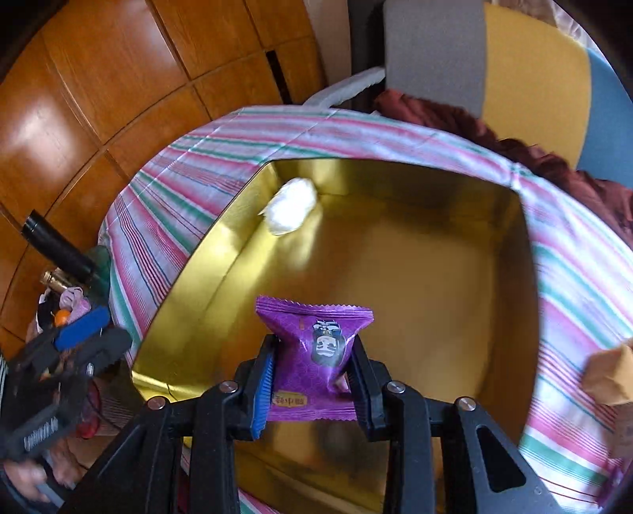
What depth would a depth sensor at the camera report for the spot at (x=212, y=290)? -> 23.2 centimetres
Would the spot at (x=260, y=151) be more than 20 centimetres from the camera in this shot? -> yes
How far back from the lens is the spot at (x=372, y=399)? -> 7.3 centimetres
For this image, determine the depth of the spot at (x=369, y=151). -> 30.7 centimetres
